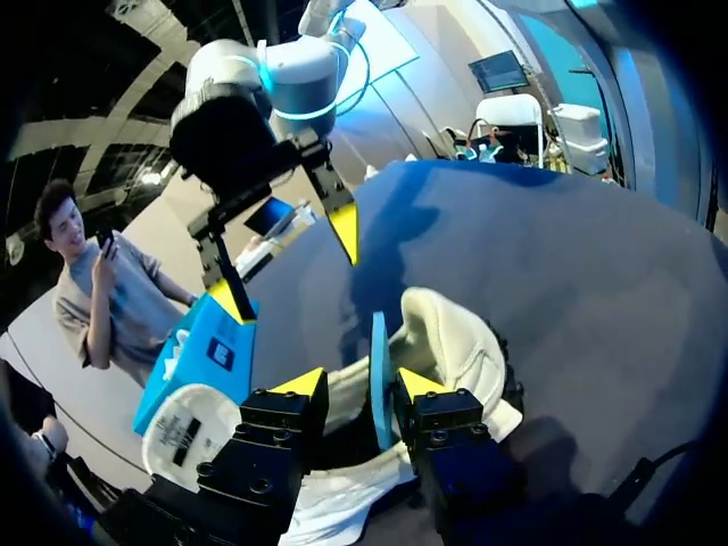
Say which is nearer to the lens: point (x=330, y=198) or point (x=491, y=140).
That would be point (x=330, y=198).
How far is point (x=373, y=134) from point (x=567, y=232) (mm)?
Best guess: 1975 millimeters.
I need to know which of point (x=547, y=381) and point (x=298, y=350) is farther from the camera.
Point (x=298, y=350) is farther.
